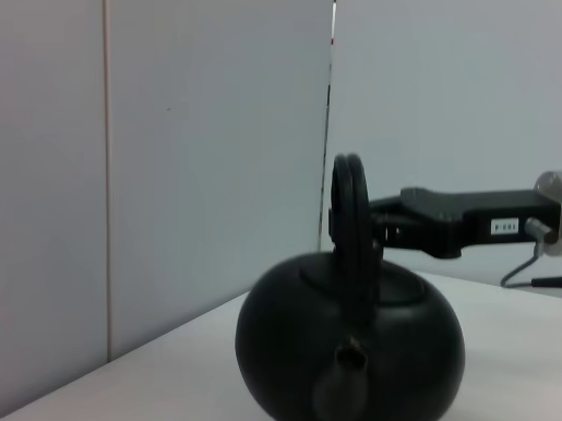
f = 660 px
camera to the spot at (163, 313) distance pls
(A) 24 inches
(B) 49 inches
-> A
Find the depth of the spot at (201, 292).
(A) 5 inches
(B) 26 inches
(C) 12 inches
(D) 2 inches
-> B
I'm trying to figure out if the spot at (371, 404) or the spot at (465, 101) is closer to the camera. Which?
(A) the spot at (465, 101)
(B) the spot at (371, 404)
-> B
